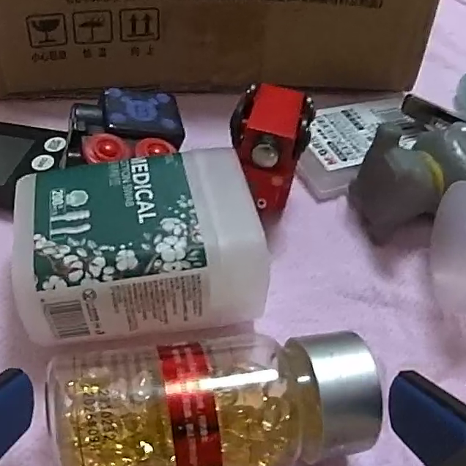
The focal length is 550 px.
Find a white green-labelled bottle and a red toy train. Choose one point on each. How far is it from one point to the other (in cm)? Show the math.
White green-labelled bottle: pixel (138, 244), depth ~ 17.1 cm
Red toy train: pixel (267, 152), depth ~ 20.1 cm
Difference across the image ~ 5.5 cm
Depth difference = 20.1 - 17.1 = 3.0 cm
Straight-line distance = sqrt(difference across the image**2 + depth difference**2) = sqrt(5.5**2 + 3.0**2) = 6.3 cm
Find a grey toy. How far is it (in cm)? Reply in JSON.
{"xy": [417, 178], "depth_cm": 21.4}
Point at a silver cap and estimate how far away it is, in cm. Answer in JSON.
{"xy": [346, 396], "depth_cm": 14.1}
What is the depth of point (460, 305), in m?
0.20
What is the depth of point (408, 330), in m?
0.20
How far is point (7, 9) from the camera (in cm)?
24.3
